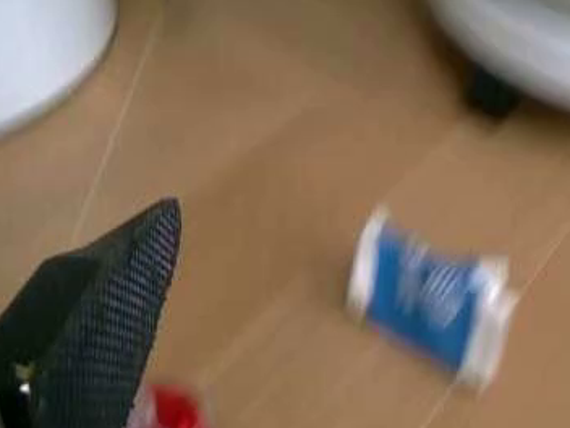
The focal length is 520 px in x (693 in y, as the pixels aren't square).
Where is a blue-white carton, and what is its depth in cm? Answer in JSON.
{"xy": [429, 297], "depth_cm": 39.5}
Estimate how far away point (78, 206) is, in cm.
50.1
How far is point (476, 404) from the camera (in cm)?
39.5
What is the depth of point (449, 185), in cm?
52.6
